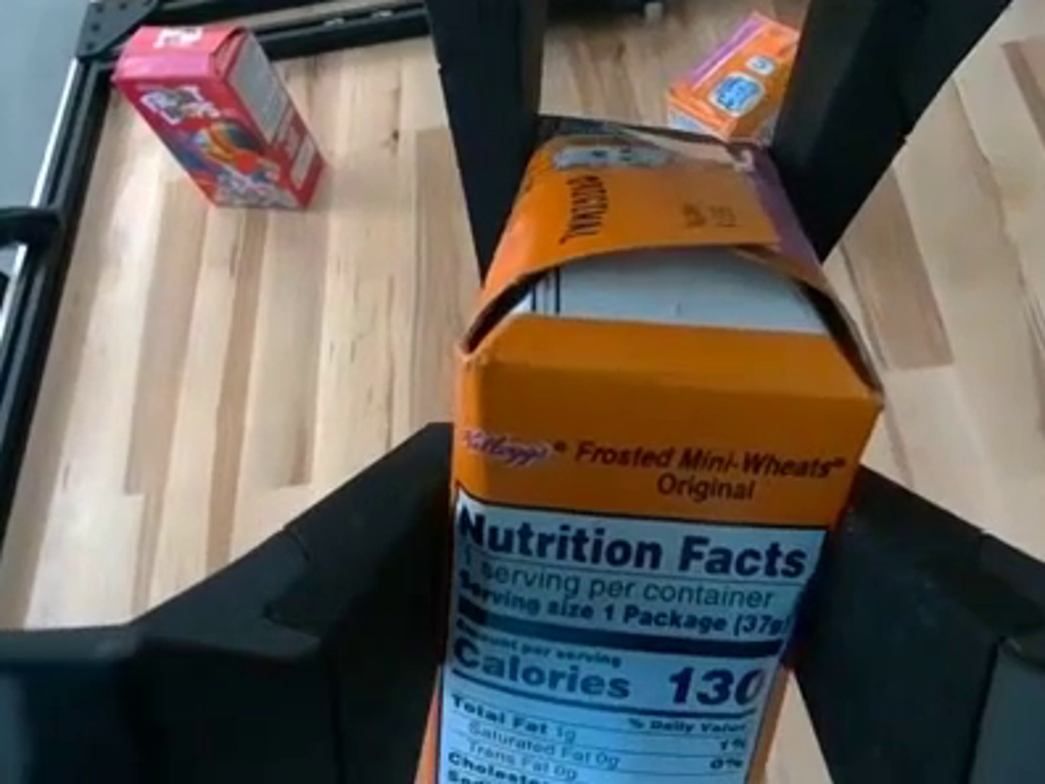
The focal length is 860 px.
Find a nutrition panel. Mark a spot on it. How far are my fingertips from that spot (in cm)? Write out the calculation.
Where the fingertips would meet: at (617, 465), depth ≈ 11.0 cm
Nutrition panel: at (513, 560), depth ≈ 8.1 cm
Forward = object depth − fingertip depth = 8.1 − 11.0 = -2.9 cm
Right of the fingertips ≈ -1.3 cm
Down from the fingertips ≈ 0.4 cm
Straight-line distance = √(forward² + right² + down²) = √((-2.9)² + (-1.3)² + 0.4²) = 3.2 cm
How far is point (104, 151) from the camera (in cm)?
62.8
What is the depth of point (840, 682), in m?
0.081
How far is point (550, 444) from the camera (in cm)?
7.6
